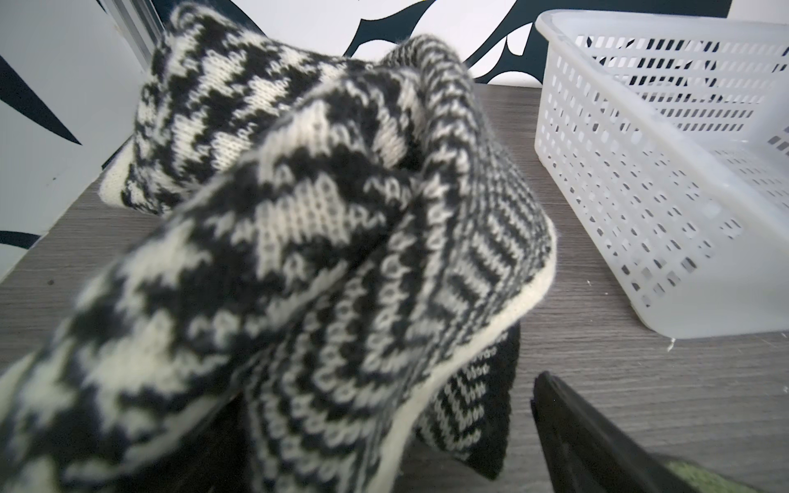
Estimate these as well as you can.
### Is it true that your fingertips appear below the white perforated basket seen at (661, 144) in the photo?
yes

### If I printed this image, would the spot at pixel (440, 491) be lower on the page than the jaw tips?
yes

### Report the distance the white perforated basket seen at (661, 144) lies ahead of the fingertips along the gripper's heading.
7.6 centimetres

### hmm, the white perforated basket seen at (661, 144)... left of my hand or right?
right

